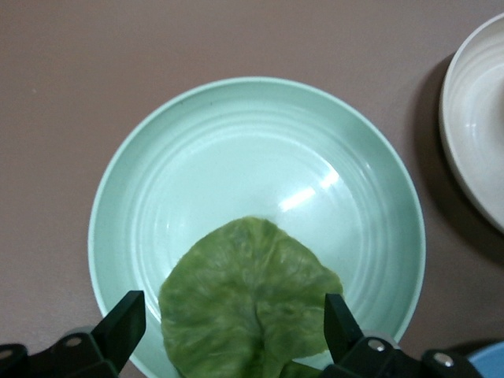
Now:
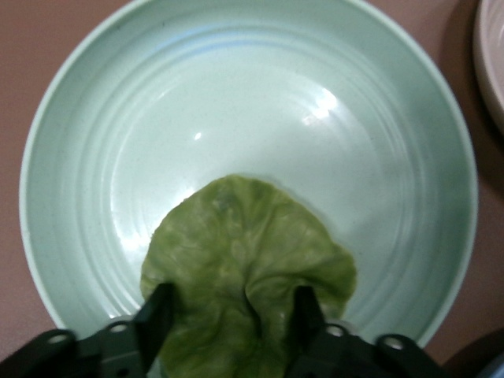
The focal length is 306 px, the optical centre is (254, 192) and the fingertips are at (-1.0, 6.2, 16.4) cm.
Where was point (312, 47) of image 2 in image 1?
[312, 127]
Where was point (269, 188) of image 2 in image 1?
[275, 227]
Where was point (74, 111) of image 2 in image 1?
[136, 157]
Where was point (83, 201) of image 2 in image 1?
[131, 225]
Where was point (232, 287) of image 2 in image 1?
[240, 305]
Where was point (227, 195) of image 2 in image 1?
[242, 232]
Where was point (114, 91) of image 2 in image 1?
[167, 145]
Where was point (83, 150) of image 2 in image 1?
[137, 185]
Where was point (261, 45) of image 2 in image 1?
[276, 123]
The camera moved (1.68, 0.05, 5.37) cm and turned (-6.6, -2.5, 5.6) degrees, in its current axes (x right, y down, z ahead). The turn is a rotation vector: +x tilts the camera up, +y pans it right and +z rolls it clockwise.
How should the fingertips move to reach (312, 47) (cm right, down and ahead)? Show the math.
Match in image 1: (312, 127)
Lens distortion: small
Without the rotation = (312, 127) rotated by (6.6, 2.5, -5.6) degrees = (319, 82)
Parallax in y = 82 - 47 = 35 px
Pixels from centre = 82 - 192 = -110 px
Depth = (focal length · move down - pixels from centre · move ahead) / parallax = (306 · 0.05 - (-110) · 5.37) / 35 = (15.3 - (-590.7)) / 35 = 606 / 35 = 17.3 cm
Right of the camera = (x - centre x) · depth / focal length = (312 - 254) · 17.3 / 306 = 3.3 cm
Down from the camera = (y - centre y) · depth / focal length = (47 - 192) · 17.3 / 306 = -8.2 cm
Offset = (right, down, depth) - fingertips = (3.3, -8.2, 17.3) - (-1.0, 6.2, 16.4) = (4.3, -14.4, 0.9) cm
Is that point where the fingertips would close? no
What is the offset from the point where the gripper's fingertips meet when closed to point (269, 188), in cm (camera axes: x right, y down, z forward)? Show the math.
Match in image 1: (275, 227)
Lens distortion: small
Without the rotation = (275, 227) rotated by (6.6, 2.5, -5.6) degrees = (290, 189)
Parallax in x = 290 - 269 = 21 px
Pixels from centre = 290 - 254 = 36 px
Depth = (focal length · move right - pixels from centre · move ahead) / parallax = (306 · 1.68 - 36 · 5.37) / 21 = (514.08 - 193.32) / 21 = 320.76 / 21 = 15.3 cm
Right of the camera = (x - centre x) · depth / focal length = (269 - 254) · 15.3 / 306 = 0.8 cm
Down from the camera = (y - centre y) · depth / focal length = (188 - 192) · 15.3 / 306 = -0.2 cm
Offset = (right, down, depth) - fingertips = (0.8, -0.2, 15.3) - (-1.0, 6.2, 16.4) = (1.8, -6.4, -1.1) cm
Is that point where the fingertips would close? no
